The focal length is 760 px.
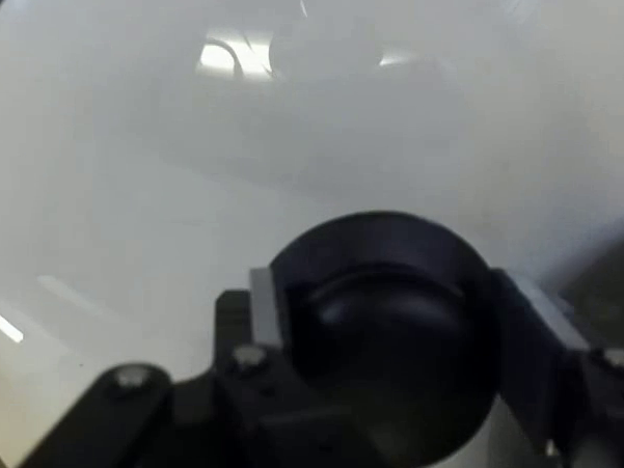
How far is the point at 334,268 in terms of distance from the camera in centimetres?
16.1

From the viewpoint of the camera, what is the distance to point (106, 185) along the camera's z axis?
0.314 metres

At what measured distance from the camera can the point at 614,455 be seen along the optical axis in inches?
4.06

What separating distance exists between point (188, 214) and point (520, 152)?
13.9 centimetres

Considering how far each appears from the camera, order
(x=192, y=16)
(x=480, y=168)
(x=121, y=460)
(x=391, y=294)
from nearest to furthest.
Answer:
(x=121, y=460)
(x=391, y=294)
(x=192, y=16)
(x=480, y=168)

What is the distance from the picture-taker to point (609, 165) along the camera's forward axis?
31.5 centimetres

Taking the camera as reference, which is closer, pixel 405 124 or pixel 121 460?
pixel 121 460

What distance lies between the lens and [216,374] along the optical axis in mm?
123

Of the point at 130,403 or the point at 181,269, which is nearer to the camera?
the point at 130,403

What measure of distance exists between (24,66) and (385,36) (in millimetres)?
144

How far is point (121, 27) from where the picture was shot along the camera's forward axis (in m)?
0.294

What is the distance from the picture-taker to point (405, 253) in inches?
6.46

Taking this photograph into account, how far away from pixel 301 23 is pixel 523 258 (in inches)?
5.28

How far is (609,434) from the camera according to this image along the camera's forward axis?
0.107 m

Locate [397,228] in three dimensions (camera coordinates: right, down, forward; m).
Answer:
(0.018, -0.001, 0.171)

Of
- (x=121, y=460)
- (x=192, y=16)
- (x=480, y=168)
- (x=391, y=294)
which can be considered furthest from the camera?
(x=480, y=168)

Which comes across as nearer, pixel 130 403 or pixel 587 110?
pixel 130 403

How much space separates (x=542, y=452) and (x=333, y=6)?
200 mm

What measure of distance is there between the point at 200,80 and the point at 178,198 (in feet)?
0.167

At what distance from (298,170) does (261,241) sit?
35 millimetres

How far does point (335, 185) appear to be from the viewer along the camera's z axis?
1.054ft

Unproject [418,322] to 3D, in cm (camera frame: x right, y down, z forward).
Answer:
(2.1, 1.8, 15.5)

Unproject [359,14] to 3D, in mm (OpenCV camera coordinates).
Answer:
(18, -85, 298)
